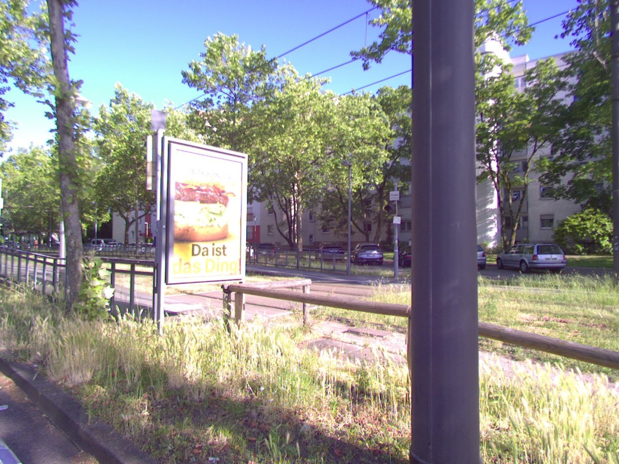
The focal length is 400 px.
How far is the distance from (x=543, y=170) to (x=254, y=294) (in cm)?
3056

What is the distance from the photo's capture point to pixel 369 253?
85.3 feet

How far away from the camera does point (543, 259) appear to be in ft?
63.2

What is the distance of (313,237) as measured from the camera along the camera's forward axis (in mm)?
53883

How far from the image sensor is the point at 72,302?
25.5ft

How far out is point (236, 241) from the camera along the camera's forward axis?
6.14 m

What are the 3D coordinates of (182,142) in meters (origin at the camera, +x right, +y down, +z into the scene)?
(-1.76, -1.21, 5.47)

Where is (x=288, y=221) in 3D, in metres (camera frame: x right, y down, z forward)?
(-2.42, -1.14, 44.49)

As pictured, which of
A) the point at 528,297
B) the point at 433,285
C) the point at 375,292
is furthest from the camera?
the point at 433,285

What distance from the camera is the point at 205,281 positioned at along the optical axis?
572 centimetres

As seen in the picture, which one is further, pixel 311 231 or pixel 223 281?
pixel 311 231

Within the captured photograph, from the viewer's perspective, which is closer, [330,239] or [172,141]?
[172,141]

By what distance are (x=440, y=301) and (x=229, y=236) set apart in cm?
502

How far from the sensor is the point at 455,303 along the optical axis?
8735 mm

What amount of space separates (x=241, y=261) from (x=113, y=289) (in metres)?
1.84

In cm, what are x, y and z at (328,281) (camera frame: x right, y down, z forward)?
(69, 177, 1474)

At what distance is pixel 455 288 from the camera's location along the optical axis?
36.9ft

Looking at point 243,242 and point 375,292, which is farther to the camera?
point 375,292

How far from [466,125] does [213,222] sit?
4420mm

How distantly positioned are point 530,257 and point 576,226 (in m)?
17.2

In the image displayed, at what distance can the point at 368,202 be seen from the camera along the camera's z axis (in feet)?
154

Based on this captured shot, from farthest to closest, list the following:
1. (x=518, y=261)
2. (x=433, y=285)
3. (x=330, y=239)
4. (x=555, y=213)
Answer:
1. (x=330, y=239)
2. (x=555, y=213)
3. (x=518, y=261)
4. (x=433, y=285)

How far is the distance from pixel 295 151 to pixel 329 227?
22.0 meters
